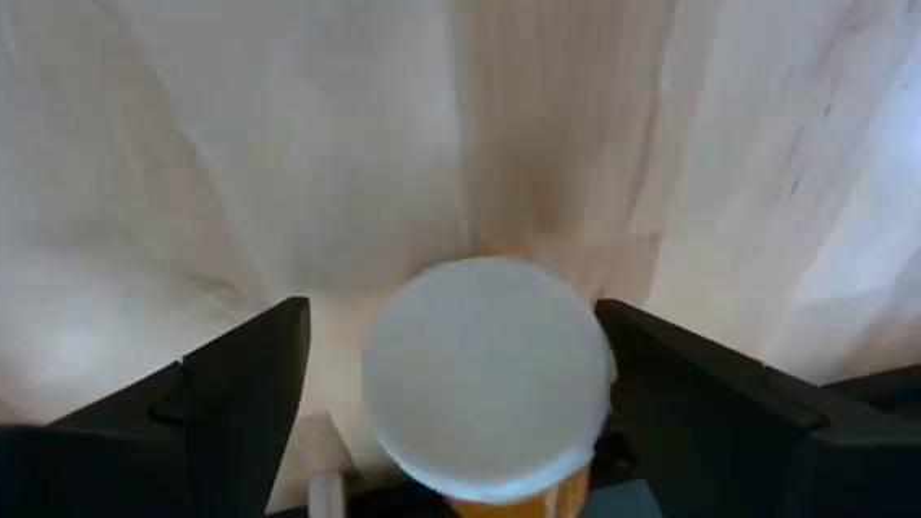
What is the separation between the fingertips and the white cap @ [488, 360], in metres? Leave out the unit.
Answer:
0.023
